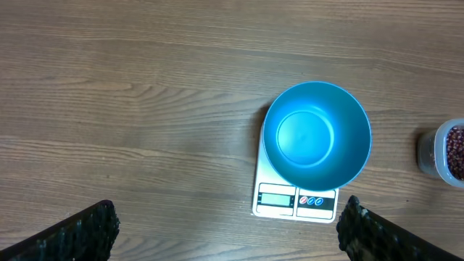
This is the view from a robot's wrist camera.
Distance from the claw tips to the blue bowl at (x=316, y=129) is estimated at 35.7 centimeters.
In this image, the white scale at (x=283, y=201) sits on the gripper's right.
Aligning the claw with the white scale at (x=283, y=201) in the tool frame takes 9.1 centimeters to the right and 23.0 centimeters down.
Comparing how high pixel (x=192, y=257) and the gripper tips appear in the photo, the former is lower.
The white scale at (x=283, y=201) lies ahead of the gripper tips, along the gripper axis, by 25.5 centimeters.
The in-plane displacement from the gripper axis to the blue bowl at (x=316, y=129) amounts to 14.8 centimeters to the right and 10.9 centimeters down.
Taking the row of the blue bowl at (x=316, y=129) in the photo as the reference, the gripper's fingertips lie below it.
